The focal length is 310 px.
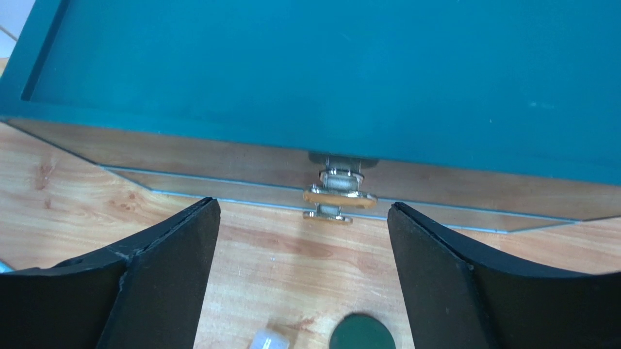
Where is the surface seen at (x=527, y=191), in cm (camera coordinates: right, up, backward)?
(11.0, -0.9, -15.4)

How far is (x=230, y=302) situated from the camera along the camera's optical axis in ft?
0.876

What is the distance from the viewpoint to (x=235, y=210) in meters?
0.290

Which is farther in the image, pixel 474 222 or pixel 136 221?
pixel 136 221

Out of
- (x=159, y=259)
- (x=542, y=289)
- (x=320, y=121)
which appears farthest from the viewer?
(x=320, y=121)

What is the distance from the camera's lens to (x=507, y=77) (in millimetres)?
146

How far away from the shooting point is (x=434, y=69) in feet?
0.484

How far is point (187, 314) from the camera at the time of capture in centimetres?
11.0

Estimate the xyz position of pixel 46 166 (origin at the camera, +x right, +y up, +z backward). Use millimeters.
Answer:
(-253, 7, -301)

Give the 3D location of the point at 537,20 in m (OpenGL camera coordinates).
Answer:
(0.117, 0.077, -0.156)

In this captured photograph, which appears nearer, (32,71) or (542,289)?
(542,289)

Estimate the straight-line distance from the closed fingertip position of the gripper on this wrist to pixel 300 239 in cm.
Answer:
13.9

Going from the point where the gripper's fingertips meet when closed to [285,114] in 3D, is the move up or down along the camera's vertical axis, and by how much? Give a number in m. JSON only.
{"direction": "up", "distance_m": 0.044}

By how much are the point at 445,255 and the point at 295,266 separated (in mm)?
202

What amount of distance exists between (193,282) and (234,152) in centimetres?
6.1

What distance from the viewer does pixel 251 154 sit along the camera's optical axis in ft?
0.492

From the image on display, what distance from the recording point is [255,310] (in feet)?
0.870

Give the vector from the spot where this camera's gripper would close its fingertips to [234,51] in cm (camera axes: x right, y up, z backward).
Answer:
(-3.4, 7.6, -0.1)

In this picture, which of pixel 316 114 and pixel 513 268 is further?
pixel 316 114

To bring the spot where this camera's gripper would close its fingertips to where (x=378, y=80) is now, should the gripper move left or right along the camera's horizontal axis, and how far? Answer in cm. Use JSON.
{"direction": "right", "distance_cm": 3.4}

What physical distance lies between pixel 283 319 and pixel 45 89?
226 millimetres

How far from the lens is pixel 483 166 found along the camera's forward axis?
132mm

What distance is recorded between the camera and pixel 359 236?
0.283 metres

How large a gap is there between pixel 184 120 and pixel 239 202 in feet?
0.525

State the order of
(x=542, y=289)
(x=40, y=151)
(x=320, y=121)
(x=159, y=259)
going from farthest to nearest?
(x=40, y=151)
(x=320, y=121)
(x=159, y=259)
(x=542, y=289)

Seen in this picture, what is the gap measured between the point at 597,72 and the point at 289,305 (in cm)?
25.2

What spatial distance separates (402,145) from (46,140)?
182mm
